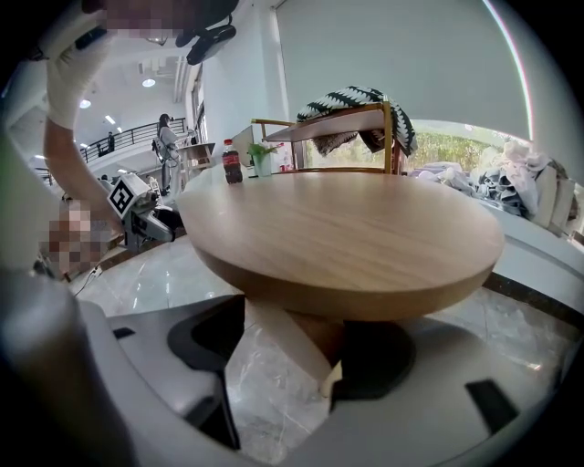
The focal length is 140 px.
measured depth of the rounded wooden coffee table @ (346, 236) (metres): 0.06
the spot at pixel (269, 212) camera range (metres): 0.10
